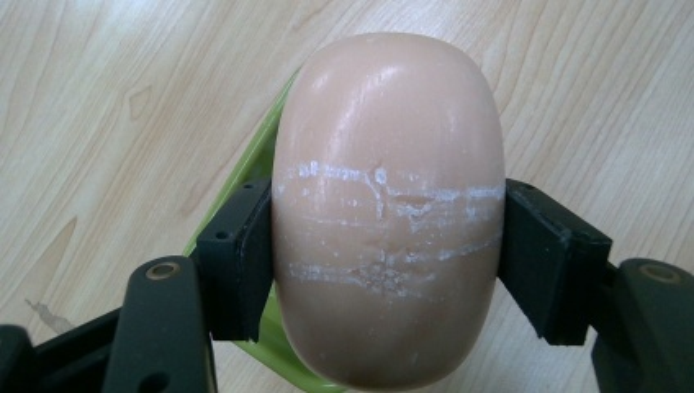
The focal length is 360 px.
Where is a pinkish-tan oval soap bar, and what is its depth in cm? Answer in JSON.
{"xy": [388, 172], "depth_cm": 6.7}
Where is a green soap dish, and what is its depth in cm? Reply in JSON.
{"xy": [274, 351], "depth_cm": 14.8}
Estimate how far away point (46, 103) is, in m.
0.206
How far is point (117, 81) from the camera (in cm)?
20.3
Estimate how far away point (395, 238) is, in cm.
6.8
